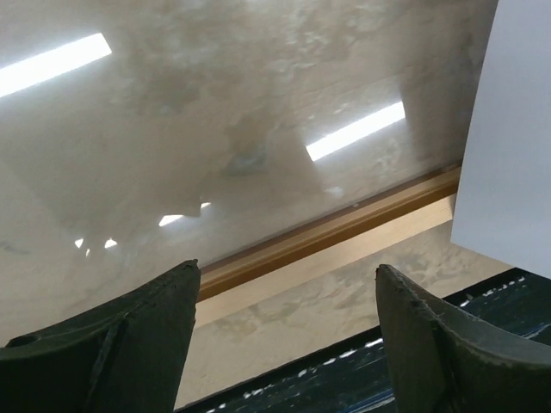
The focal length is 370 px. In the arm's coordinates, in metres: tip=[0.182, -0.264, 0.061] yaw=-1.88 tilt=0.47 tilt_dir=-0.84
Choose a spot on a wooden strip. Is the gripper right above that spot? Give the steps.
Wooden strip: at (295, 247)
Where the gripper would land: (268, 219)
Error right in the picture ≈ 0.014 m
Error up in the picture ≈ -0.018 m
Picture right, in the arm's axes = (cos(yaw), sin(yaw)) = (cos(-1.88), sin(-1.88)) = (-0.304, -0.953)
Picture up, in the arm's axes = (-sin(yaw), cos(yaw)) = (0.953, -0.304)
Move = error right · picture right + error up · picture up = 0.014 · (-0.304, -0.953) + (-0.018) · (0.953, -0.304) = (-0.021, -0.008) m
Target = tip + move = (0.182, -0.264) + (-0.021, -0.008) = (0.161, -0.272) m
Distance to move = √((-0.021)² + (-0.008)²) = 0.022 m
Lined up (within 0.02 m)? 0.022 ≥ 0.02, so no
